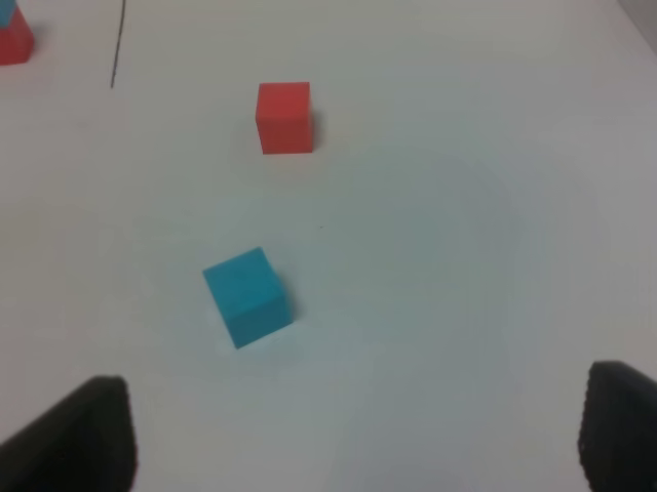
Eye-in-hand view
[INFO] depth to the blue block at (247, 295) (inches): 14.9
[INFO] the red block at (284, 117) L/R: left
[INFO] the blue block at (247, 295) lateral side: left
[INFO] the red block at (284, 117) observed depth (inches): 18.6
